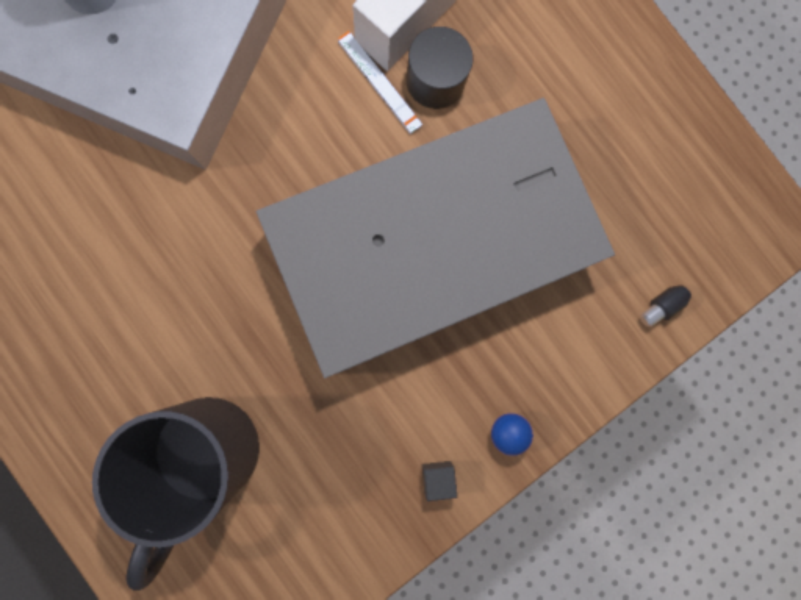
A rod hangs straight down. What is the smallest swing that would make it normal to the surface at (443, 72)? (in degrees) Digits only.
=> 0
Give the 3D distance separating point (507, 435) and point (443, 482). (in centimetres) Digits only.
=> 5
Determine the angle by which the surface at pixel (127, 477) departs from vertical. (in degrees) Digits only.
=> 0
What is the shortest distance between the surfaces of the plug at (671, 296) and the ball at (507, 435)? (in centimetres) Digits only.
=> 11
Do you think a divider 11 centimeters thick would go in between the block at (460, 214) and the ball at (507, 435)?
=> No
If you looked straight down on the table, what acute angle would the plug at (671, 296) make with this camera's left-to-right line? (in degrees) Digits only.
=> 35
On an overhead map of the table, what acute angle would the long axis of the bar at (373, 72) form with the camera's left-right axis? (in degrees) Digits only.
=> 52
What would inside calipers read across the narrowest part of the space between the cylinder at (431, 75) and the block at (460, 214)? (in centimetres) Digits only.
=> 3
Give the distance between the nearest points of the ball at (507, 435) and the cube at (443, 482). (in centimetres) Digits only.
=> 3
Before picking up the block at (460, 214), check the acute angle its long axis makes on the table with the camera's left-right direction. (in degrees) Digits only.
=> 23
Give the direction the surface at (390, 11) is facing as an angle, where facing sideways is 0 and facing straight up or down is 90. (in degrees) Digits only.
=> 90
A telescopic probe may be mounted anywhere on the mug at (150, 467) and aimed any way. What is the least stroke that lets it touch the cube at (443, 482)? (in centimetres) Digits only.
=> 11
